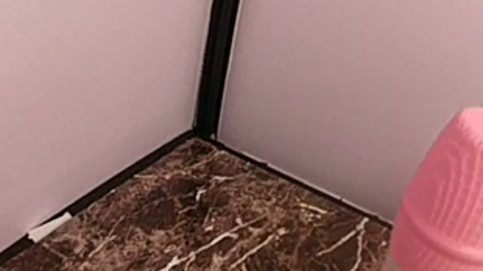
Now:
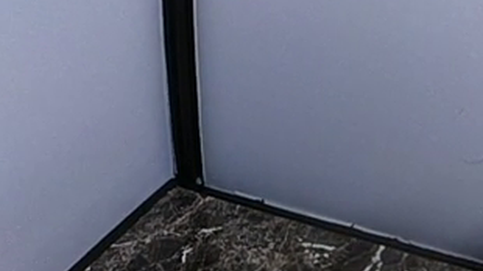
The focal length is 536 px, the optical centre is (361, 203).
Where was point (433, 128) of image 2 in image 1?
[427, 128]
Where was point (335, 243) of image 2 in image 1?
[327, 208]
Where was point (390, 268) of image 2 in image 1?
[370, 237]
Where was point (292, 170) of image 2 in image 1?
[298, 142]
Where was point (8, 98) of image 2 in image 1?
[82, 30]
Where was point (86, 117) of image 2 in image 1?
[137, 61]
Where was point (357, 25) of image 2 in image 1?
[381, 30]
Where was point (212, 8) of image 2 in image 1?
out of view
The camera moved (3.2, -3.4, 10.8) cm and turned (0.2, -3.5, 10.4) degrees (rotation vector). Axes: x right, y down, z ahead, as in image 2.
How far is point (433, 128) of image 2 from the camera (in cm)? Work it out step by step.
Same point in image 1: (427, 128)
Lens distortion: small
With the camera's turn undone = (427, 128) rotated by (-0.2, 3.5, -10.4) degrees = (446, 116)
Parallax in x = 446 - 433 = 13 px
Pixels from centre = 446 - 361 = 85 px
Depth = (focal length · move right - pixels from centre · move ahead) / parallax = (536 · 3.2 - 85 · 10.8) / 13 = (1715.2 - 918) / 13 = 797.2 / 13 = 61.3 cm
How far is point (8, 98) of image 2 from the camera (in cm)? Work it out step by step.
Same point in image 1: (82, 30)
Lens distortion: too large to triangulate
Depth by eye ≈ 43.0 cm
